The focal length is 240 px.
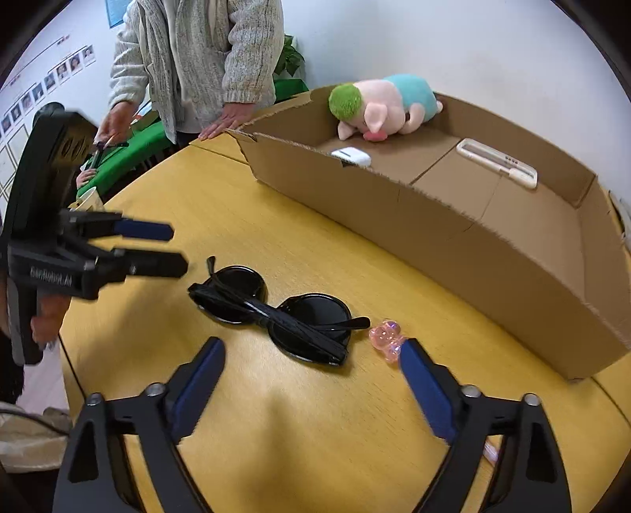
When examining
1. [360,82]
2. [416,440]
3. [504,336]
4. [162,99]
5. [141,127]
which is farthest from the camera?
[141,127]

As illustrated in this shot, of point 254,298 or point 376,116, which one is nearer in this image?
point 254,298

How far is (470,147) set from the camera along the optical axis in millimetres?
305

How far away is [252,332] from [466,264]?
0.16 metres

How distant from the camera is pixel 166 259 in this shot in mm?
157

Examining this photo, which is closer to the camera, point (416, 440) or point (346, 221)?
point (416, 440)

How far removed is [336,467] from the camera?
0.11 metres

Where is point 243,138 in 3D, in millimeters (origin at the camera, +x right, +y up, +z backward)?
(-72, 137, -216)

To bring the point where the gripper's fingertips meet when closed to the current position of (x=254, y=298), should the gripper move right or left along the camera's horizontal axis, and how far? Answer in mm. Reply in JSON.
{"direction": "left", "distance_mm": 43}

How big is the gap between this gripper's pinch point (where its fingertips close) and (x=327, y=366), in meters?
0.03

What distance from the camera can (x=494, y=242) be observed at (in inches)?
4.14

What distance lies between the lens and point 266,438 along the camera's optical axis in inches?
4.85

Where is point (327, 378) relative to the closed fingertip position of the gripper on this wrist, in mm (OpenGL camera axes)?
(8, -33, -16)

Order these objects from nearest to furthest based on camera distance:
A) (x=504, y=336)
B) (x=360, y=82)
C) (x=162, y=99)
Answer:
(x=504, y=336) < (x=360, y=82) < (x=162, y=99)

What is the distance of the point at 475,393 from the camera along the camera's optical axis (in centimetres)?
6.4

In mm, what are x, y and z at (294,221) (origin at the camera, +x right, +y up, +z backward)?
(-19, 49, -238)

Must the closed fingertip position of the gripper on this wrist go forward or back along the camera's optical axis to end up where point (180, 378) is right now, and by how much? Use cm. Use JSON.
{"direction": "back", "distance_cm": 5.6}

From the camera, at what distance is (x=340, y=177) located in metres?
0.17

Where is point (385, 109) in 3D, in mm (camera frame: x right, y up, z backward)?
(95, 214, -257)

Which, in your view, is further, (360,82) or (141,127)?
(141,127)

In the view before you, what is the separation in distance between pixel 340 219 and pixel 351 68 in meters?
0.98

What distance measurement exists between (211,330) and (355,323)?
0.11m

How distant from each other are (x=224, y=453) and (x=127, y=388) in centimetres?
10.8

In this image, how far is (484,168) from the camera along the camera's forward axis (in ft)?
0.88

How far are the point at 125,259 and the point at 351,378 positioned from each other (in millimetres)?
173

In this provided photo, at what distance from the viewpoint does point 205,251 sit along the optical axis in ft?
0.75

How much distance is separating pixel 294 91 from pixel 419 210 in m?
1.21
